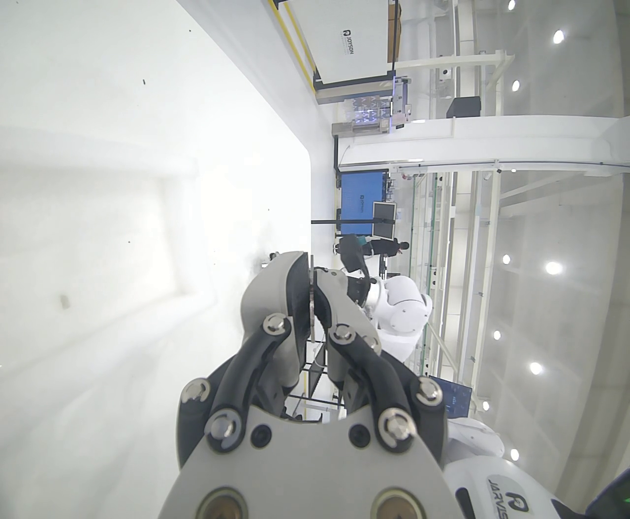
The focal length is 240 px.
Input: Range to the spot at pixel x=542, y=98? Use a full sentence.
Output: Measured from the camera, the spot at pixel x=542, y=98 is 352.0 centimeters away.
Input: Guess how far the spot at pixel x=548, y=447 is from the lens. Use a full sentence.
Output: Along the camera's viewing axis, the spot at pixel x=548, y=447 is 363.6 centimeters out.
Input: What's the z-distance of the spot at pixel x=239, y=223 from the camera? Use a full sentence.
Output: The camera sees the spot at pixel x=239, y=223 at a depth of 39.9 centimeters.
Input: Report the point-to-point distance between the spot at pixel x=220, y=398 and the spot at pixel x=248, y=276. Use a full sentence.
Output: The segment joining the spot at pixel x=220, y=398 and the spot at pixel x=248, y=276 has a length of 38.6 centimeters.
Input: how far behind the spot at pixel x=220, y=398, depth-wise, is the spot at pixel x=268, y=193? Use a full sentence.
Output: From the viewpoint, the spot at pixel x=268, y=193 is farther than the spot at pixel x=220, y=398 by approximately 43.9 centimeters.
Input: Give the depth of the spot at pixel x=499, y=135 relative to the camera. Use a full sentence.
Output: Seen from the camera, the spot at pixel x=499, y=135 lies at a depth of 353.0 centimeters.
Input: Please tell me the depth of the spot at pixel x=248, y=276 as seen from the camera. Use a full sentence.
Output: In this image, the depth of the spot at pixel x=248, y=276 is roughly 44.1 centimeters.
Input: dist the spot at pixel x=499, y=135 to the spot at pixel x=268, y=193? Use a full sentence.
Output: In the real scene, the spot at pixel x=499, y=135 and the spot at pixel x=268, y=193 are separated by 475.4 centimeters, point to point.
